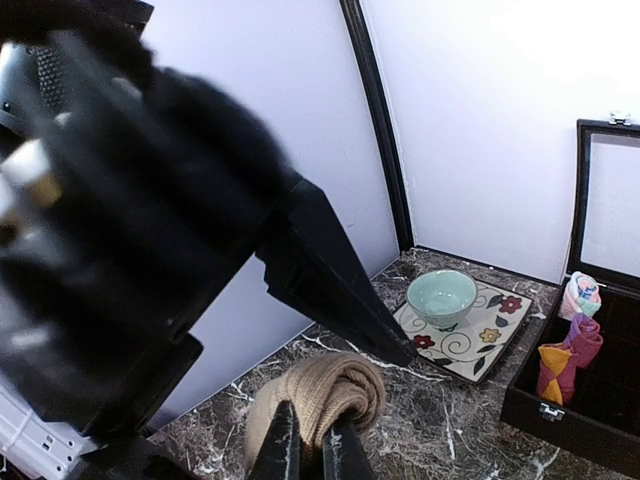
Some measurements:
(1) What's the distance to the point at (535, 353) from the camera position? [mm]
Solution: Maybe 365 millimeters.
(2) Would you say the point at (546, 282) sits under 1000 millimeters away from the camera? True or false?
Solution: True.
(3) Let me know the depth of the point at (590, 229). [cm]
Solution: Roughly 42.1 centimeters from the viewpoint.
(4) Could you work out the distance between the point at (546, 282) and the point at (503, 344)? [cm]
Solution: It's about 21.8 centimeters.
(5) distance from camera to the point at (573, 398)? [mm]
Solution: Maybe 308 millimeters.
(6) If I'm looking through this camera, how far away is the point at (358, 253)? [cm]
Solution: It's roughly 76.9 centimeters from the lens.
